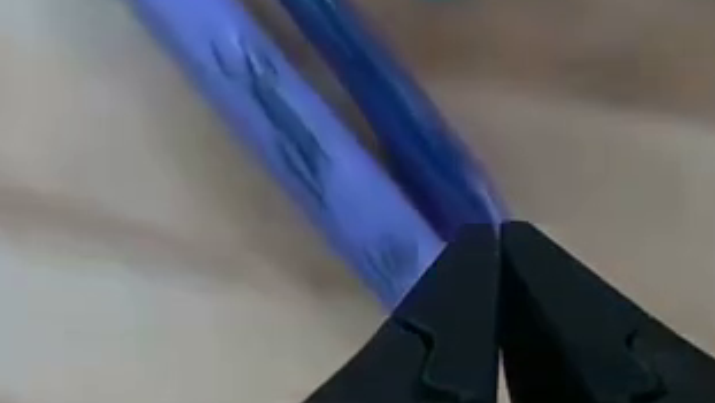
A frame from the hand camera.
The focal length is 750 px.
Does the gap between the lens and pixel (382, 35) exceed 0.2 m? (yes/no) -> no
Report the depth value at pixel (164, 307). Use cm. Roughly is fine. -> 17 cm
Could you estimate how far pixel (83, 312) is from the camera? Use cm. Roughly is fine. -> 18 cm
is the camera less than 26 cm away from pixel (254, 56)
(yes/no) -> yes
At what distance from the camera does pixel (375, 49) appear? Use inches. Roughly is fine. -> 6 in
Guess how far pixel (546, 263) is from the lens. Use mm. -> 87 mm
